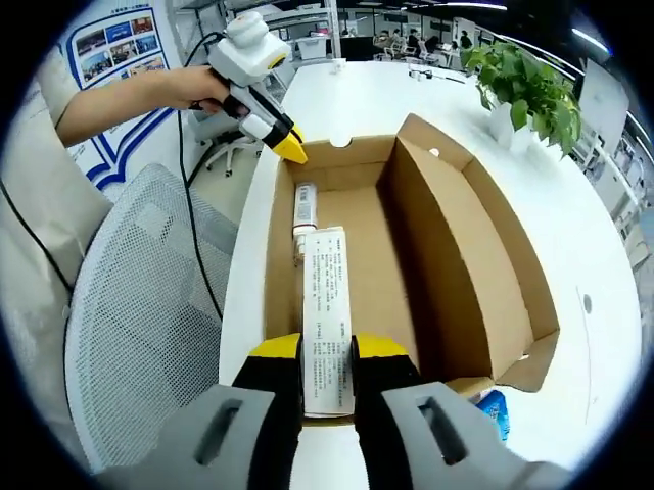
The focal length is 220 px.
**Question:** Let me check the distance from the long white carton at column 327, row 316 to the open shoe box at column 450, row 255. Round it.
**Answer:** Around 5 inches.

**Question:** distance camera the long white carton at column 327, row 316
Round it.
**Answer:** It's about 5 inches away.

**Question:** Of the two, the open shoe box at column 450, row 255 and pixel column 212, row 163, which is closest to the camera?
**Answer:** I'd say the open shoe box at column 450, row 255.

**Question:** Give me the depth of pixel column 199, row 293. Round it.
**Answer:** It's about 10 inches away.

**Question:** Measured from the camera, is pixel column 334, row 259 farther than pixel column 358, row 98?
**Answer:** no

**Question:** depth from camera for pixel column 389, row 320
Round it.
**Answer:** About 8 inches from the camera.

